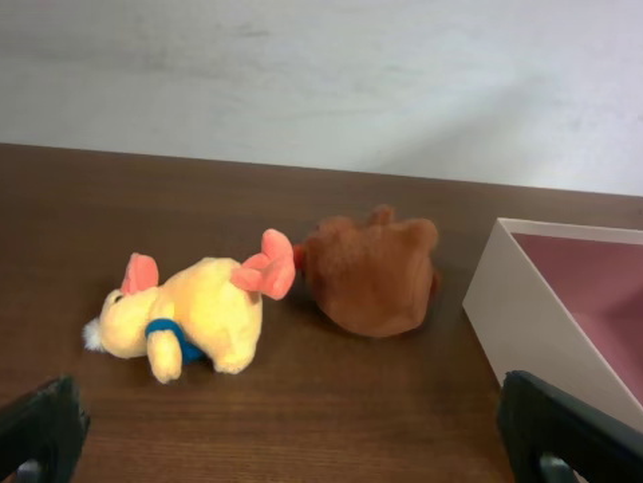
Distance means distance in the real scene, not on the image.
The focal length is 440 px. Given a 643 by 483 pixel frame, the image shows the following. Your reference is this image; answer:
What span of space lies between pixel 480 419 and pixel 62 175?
0.531 metres

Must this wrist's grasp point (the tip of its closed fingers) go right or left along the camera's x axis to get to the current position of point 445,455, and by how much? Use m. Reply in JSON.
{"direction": "right", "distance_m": 0.084}

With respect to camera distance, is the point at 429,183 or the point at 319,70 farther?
the point at 429,183

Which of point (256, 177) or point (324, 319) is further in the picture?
point (256, 177)

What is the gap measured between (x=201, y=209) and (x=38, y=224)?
168mm

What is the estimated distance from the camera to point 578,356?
260 mm

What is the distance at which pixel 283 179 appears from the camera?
59.7 cm

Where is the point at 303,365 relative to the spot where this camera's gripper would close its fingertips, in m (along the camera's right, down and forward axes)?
(-0.007, 0.058, 0.227)

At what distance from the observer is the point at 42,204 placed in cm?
46.1

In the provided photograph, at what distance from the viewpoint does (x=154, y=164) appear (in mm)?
585

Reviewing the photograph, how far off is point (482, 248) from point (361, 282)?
231 mm

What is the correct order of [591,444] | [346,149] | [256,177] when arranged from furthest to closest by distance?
[346,149] → [256,177] → [591,444]

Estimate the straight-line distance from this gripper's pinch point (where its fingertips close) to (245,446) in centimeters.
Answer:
19.3

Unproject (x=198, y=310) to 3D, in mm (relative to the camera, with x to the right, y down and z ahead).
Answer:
(-80, 45, 278)

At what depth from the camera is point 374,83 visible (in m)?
0.584

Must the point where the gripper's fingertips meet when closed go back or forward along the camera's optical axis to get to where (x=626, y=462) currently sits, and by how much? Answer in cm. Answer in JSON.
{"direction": "back", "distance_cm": 3.1}

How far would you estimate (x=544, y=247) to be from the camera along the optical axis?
0.375 metres

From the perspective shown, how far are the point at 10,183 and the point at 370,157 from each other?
46.7 centimetres

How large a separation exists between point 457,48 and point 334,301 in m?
0.407

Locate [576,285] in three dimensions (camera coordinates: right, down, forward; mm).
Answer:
(230, 39, 404)

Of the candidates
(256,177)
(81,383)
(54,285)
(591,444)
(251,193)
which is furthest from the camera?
(256,177)

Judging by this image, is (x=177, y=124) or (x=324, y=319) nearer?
(x=324, y=319)

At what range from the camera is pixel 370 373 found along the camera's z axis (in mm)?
324

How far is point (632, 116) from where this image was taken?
629 millimetres

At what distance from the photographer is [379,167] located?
0.650 metres

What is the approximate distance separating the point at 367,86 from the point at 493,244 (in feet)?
1.034

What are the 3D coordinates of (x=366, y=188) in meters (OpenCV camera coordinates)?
(0.061, -0.073, 0.603)
